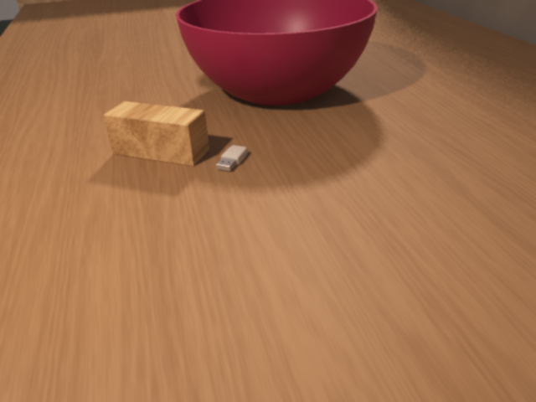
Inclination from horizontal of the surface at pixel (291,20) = 69 deg
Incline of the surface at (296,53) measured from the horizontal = 77 deg
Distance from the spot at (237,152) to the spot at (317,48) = 4.6 in
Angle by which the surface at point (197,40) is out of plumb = 8 deg
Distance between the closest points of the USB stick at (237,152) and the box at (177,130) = 0.8 in
